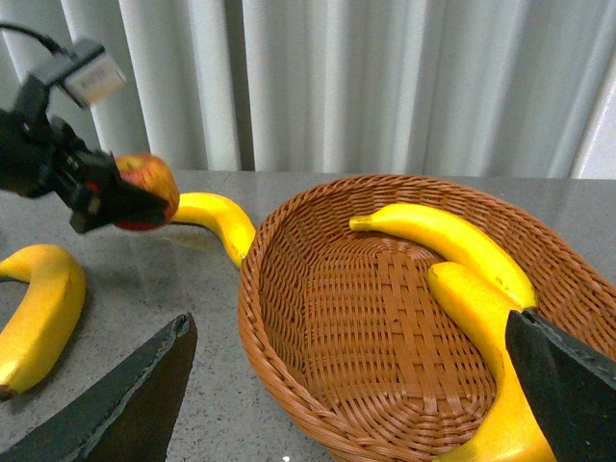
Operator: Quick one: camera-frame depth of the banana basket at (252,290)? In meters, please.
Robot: 0.258 m.
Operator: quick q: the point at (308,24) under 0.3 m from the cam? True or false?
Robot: False
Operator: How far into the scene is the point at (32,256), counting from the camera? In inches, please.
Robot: It's about 13.7 in away.
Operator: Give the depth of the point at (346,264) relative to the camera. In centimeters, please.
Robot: Around 37.6 cm.
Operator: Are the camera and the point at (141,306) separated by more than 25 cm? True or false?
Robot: True
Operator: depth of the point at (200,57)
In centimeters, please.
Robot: 56.1 cm, roughly.
